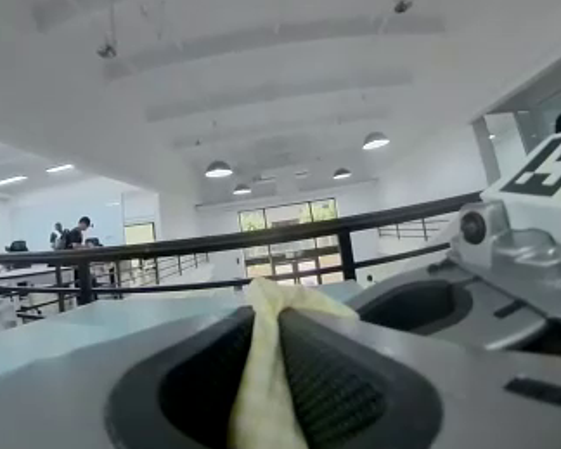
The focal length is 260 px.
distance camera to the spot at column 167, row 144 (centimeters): 560.0
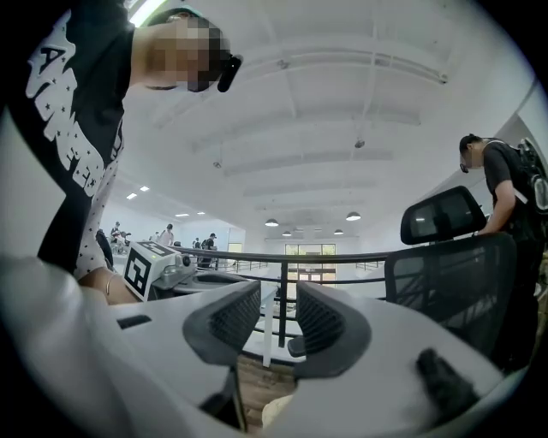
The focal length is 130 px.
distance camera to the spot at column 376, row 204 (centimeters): 442.5
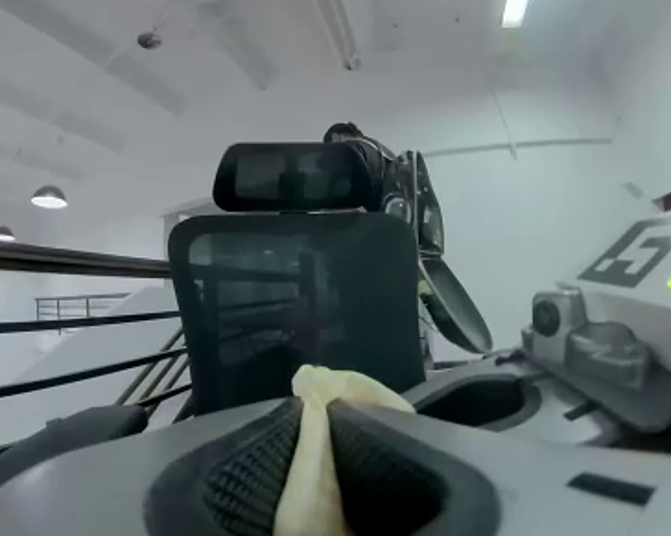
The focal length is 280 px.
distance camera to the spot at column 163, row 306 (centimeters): 260.5
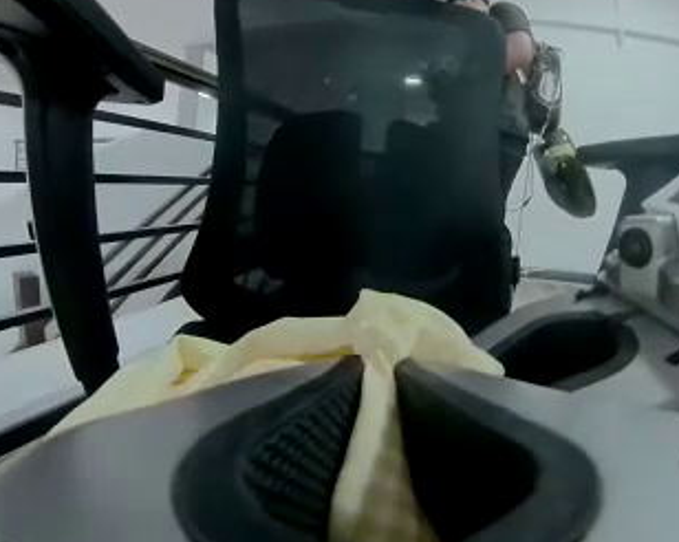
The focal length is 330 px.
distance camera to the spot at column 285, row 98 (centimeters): 42.3
